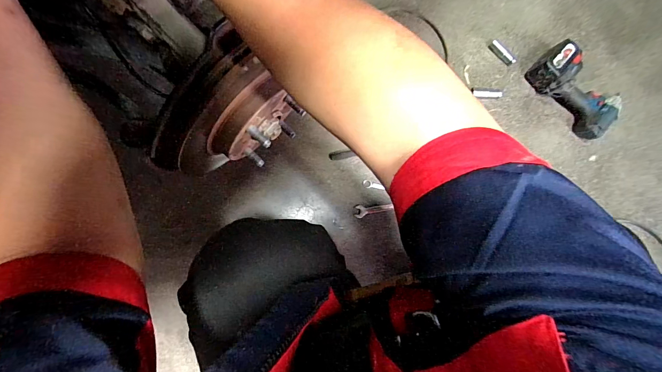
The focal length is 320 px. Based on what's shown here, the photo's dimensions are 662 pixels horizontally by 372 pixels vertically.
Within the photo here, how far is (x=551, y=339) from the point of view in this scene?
0.124 metres

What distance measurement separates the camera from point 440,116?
212 mm

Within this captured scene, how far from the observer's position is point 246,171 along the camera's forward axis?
0.792 m

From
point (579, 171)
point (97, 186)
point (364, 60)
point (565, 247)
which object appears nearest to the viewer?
point (565, 247)

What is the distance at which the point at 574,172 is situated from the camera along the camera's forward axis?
2.743ft

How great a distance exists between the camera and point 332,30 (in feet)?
0.677

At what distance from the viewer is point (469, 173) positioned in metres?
0.191

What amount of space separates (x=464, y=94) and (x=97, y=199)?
0.283 m

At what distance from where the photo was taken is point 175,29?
33.9 centimetres

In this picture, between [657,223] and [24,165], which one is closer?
[24,165]

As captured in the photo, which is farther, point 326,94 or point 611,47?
point 611,47

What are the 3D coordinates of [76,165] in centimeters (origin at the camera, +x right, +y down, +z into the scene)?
(-18.8, -1.5, 23.9)

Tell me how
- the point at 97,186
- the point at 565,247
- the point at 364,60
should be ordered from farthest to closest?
the point at 97,186 > the point at 364,60 > the point at 565,247

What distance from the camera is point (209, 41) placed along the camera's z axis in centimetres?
32.6

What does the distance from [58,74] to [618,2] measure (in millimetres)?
1307

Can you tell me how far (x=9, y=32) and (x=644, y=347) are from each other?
0.389 m

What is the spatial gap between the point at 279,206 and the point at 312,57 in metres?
0.609

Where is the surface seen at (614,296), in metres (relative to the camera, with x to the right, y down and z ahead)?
(0.124, 0.048, 0.141)

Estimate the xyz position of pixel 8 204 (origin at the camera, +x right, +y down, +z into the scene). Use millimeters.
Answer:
(-211, 12, 211)

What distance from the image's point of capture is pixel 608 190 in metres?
0.836

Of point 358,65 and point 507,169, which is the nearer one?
point 507,169

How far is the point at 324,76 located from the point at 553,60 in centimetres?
83.0

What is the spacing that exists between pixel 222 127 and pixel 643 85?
3.606 feet
